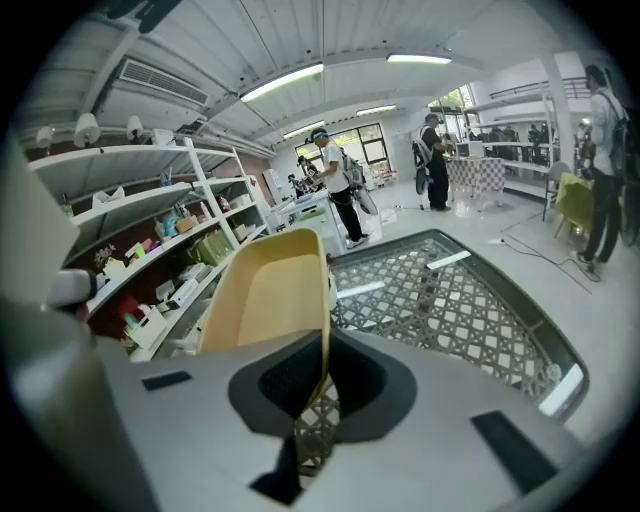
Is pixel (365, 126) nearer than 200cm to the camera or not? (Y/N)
N.
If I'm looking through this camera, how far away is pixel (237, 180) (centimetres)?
Around 191.8cm.
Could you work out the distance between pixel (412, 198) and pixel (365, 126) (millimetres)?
Around 3529mm.
